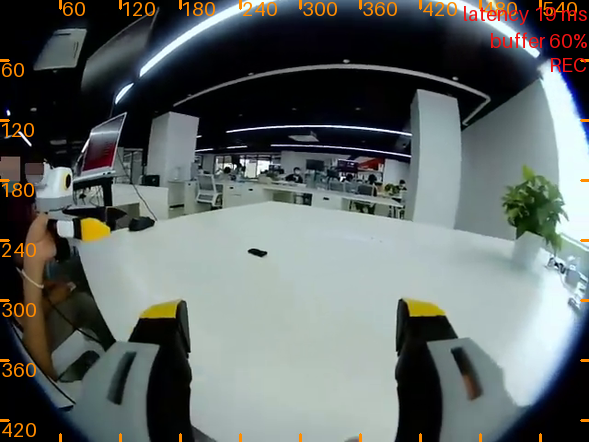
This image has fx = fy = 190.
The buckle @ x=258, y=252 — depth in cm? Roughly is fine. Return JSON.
{"value_cm": 42}
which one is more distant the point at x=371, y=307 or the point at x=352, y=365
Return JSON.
{"value": "point at x=371, y=307"}
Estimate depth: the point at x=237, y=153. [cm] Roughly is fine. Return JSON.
{"value_cm": 525}
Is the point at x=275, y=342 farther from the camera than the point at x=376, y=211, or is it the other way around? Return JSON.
{"value": "point at x=376, y=211"}
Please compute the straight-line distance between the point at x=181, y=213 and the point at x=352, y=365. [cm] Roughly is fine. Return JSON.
{"value_cm": 438}
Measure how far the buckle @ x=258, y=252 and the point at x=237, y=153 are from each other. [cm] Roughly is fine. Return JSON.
{"value_cm": 546}
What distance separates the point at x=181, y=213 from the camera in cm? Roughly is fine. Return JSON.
{"value_cm": 374}
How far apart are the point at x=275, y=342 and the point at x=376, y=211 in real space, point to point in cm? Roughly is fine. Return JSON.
{"value_cm": 448}
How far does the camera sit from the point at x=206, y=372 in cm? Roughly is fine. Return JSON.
{"value_cm": 12}
